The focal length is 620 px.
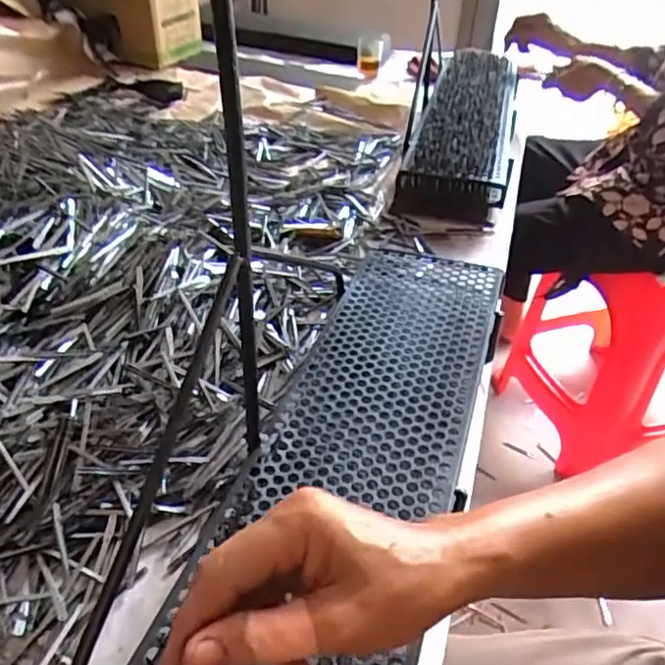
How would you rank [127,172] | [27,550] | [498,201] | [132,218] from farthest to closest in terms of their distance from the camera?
[498,201]
[127,172]
[132,218]
[27,550]

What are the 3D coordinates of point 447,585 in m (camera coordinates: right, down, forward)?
(0.050, 0.110, 0.270)

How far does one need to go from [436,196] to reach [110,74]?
84.4cm

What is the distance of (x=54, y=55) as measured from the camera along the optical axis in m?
1.276

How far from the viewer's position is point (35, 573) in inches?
16.76

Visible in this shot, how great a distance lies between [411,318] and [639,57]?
1.056 m

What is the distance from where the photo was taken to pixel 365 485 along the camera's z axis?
0.422 metres

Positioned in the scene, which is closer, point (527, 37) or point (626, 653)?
point (626, 653)

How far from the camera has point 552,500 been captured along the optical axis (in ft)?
1.058

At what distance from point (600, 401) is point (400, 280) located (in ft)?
2.527

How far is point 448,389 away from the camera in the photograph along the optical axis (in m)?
0.498

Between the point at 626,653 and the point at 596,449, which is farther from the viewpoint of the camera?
the point at 596,449

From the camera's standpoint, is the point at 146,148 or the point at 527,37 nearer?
the point at 146,148

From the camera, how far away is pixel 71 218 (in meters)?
0.601

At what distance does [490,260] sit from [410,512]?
52.5 cm

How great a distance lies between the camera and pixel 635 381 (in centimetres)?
119.0

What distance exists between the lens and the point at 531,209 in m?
1.134

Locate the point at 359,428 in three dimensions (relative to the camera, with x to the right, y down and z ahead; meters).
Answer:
(0.020, 0.071, 0.462)

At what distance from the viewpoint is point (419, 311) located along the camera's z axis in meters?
0.585

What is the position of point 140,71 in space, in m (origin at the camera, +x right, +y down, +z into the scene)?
(-0.416, -0.568, 1.349)

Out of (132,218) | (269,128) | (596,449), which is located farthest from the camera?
(596,449)

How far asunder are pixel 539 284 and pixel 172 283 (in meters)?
0.890

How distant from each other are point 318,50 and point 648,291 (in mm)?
964
